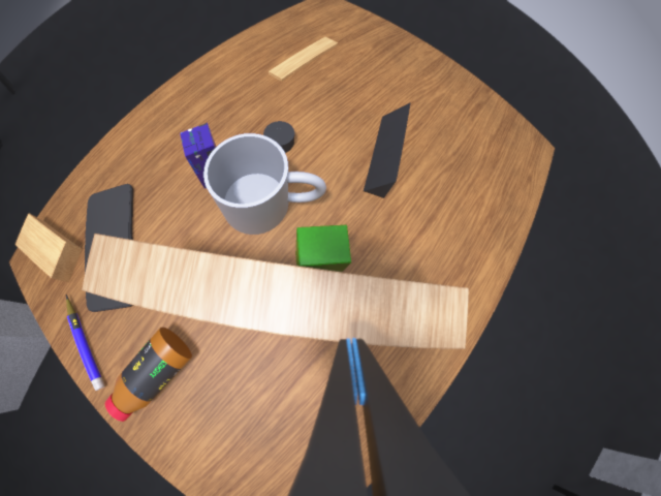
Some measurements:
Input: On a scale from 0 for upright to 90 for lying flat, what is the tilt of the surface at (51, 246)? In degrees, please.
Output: 90
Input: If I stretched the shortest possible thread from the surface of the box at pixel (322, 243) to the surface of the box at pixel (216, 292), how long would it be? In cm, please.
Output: 1.0
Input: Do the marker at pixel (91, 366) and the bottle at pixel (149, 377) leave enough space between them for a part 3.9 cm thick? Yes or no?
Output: no
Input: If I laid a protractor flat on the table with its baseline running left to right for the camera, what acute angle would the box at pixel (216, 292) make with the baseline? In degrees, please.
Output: 7
